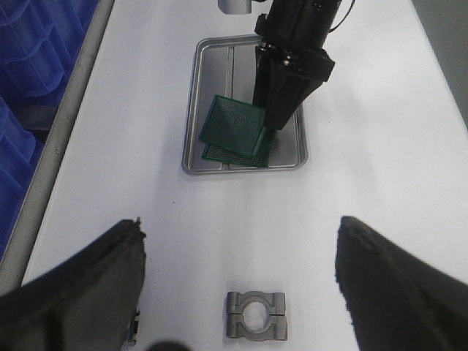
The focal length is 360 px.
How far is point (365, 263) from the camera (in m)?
0.093
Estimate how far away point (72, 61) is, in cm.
50.6
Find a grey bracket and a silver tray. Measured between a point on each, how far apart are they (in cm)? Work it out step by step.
Grey bracket: at (275, 329), depth ~ 31.0 cm
Silver tray: at (224, 60), depth ~ 51.8 cm
Gap in the image plane ~ 29.3 cm
Depth gap = 51.8 - 31.0 = 20.8 cm
Total distance = sqrt(gap in the image plane**2 + depth gap**2) = sqrt(29.3**2 + 20.8**2) = 35.9 cm
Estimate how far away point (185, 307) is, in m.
0.340
